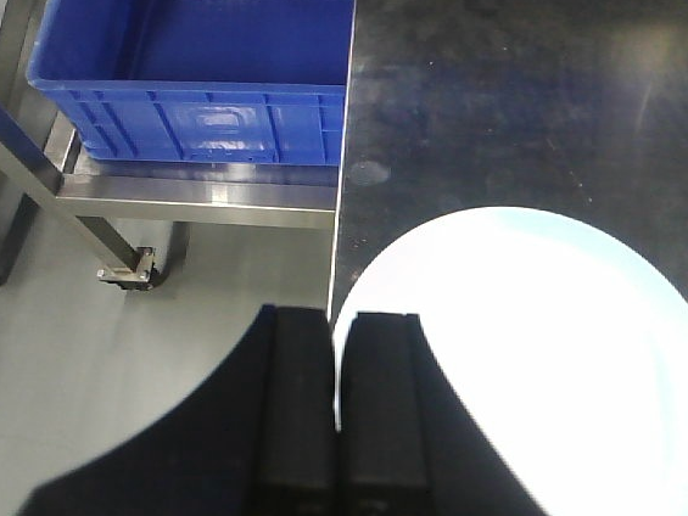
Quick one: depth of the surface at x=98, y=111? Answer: 737 mm
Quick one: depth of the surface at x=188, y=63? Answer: 903 mm
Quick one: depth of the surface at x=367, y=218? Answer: 346 mm
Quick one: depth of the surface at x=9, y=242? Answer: 1279 mm
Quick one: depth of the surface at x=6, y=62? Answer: 1183 mm
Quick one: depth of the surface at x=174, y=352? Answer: 1169 mm
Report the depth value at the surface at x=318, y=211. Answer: 789 mm
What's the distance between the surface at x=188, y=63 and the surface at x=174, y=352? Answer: 555 mm
